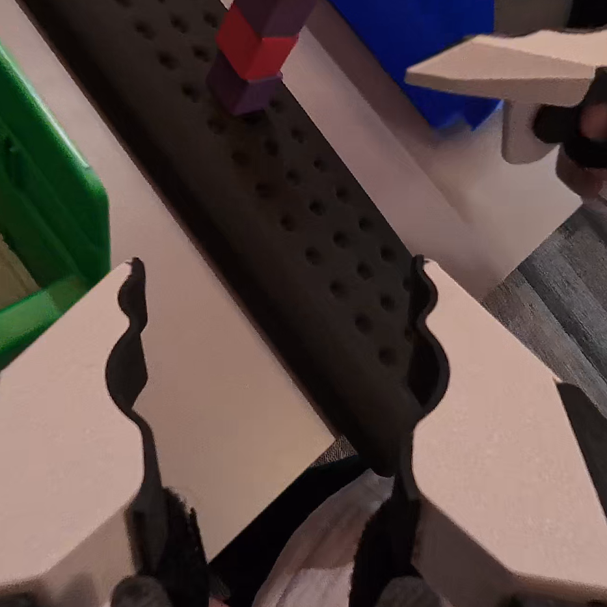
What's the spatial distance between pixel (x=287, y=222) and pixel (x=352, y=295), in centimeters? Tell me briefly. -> roughly 5.1 cm
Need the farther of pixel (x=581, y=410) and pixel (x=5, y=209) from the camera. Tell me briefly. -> Pixel (x=5, y=209) is farther.
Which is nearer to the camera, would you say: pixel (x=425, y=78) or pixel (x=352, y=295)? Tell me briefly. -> Closer: pixel (x=425, y=78)
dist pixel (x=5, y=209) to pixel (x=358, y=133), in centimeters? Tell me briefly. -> Somewhere around 22.3 cm.
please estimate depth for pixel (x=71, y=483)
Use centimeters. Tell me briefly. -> Roughly 7.1 cm.
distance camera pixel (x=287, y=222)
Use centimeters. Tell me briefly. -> About 27.8 cm.
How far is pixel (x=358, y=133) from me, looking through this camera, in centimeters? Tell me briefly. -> Pixel (x=358, y=133) sits about 35.1 cm away.
